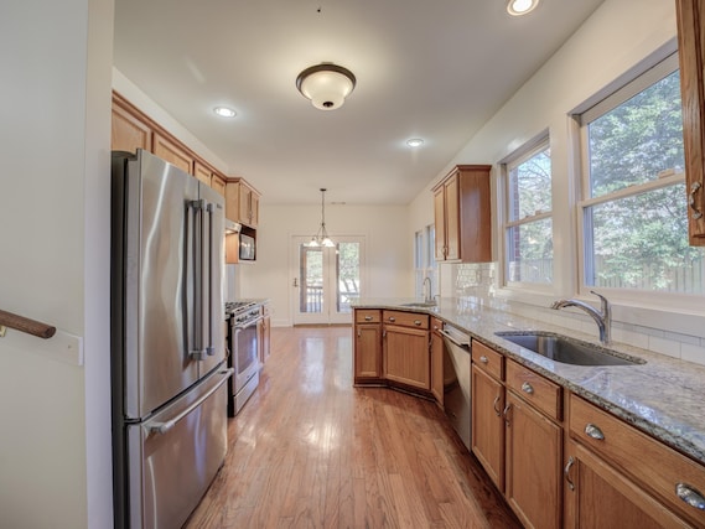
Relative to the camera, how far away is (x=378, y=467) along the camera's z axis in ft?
6.59

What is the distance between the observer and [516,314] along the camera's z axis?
251 cm

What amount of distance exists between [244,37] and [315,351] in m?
4.03

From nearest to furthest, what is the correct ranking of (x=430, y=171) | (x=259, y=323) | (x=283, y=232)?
(x=259, y=323) → (x=430, y=171) → (x=283, y=232)

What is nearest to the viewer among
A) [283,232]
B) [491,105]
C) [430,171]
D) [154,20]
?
[154,20]

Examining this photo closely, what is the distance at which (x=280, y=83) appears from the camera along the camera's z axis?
240cm

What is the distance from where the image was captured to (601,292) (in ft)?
5.57

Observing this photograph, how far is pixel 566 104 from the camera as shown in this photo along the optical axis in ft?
6.23

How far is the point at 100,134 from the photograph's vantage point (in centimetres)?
128

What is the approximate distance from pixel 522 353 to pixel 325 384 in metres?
2.50

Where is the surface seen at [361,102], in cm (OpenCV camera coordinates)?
(8, -137, 265)

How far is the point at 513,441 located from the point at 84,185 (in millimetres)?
2102

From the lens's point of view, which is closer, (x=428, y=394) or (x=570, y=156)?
(x=570, y=156)

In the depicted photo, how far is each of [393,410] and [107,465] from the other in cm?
209

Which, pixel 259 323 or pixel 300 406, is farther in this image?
pixel 259 323

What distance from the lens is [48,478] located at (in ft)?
4.10

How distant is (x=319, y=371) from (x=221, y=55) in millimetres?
3306

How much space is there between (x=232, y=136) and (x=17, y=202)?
94.0 inches

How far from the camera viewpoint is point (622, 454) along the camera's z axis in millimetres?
855

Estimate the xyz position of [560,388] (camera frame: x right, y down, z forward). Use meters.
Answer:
(0.77, 0.46, 1.13)

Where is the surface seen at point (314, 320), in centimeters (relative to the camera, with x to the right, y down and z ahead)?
(-83, 123, 700)

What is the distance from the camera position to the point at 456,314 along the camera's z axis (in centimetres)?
263

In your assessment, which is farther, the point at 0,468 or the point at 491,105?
the point at 491,105
